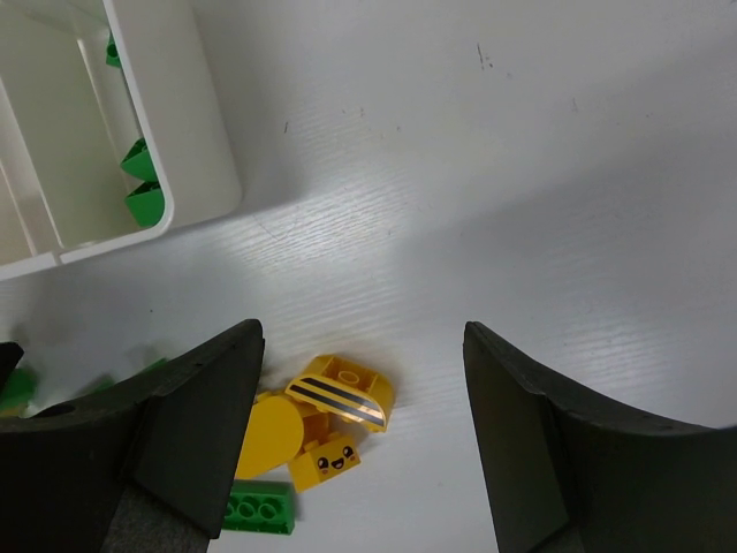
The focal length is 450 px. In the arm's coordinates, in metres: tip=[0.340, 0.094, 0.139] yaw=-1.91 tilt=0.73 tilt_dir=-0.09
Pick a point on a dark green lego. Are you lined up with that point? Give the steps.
Dark green lego: pixel (259, 506)
Spot straight below the gripper: (415, 270)
Offset right in the image ≈ -0.104 m
Offset up in the image ≈ -0.167 m
Image right, in the arm's axes = (cos(yaw), sin(yaw)) = (cos(-1.91), sin(-1.91)) = (-0.333, -0.943)
Image up, in the arm's axes = (-sin(yaw), cos(yaw)) = (0.943, -0.333)
Move = offset right × image right + offset up × image up = -0.104 × (-0.333, -0.943) + (-0.167) × (0.943, -0.333) = (-0.123, 0.154) m
Target = tip + move = (0.340, 0.094) + (-0.123, 0.154) = (0.217, 0.248) m
Length of the move = √((-0.123)² + 0.154²) = 0.197 m
Lined up (within 0.02 m)? 0.197 ≥ 0.02, so no
